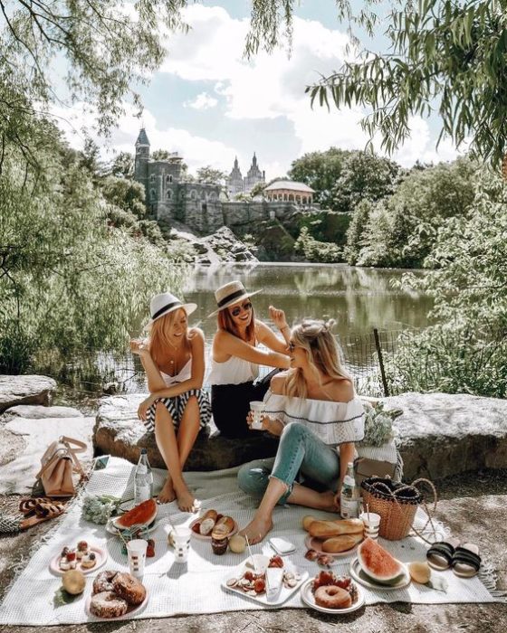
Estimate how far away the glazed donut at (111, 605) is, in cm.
219.7
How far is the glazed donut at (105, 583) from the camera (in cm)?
231.2
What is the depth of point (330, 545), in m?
2.676
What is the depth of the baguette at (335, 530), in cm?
271.3
